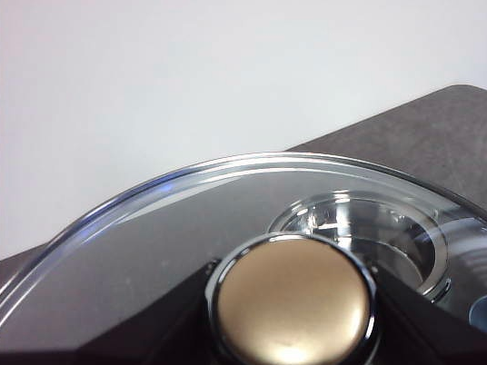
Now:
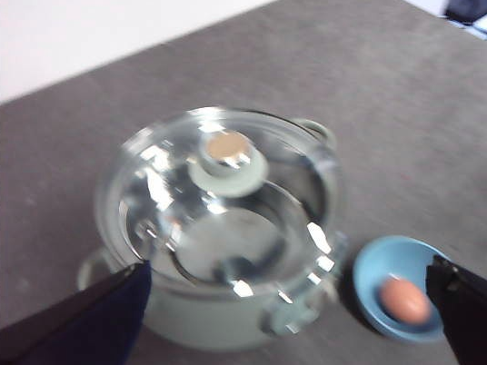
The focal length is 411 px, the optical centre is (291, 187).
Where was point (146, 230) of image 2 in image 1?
hidden
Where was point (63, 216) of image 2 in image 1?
hidden
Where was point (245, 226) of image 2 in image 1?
hidden
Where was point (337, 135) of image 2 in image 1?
hidden
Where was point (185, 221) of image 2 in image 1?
hidden
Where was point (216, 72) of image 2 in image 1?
hidden
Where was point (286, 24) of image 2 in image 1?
[404, 125]
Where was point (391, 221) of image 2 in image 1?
out of view
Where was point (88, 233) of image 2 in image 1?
hidden
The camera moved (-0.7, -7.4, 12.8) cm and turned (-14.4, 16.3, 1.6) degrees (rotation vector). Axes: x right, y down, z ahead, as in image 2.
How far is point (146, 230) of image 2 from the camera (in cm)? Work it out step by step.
In image 1: hidden, so can't triangulate
Depth ~ 42.4 cm
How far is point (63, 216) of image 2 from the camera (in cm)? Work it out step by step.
In image 1: hidden, so can't triangulate
Depth ~ 53.8 cm
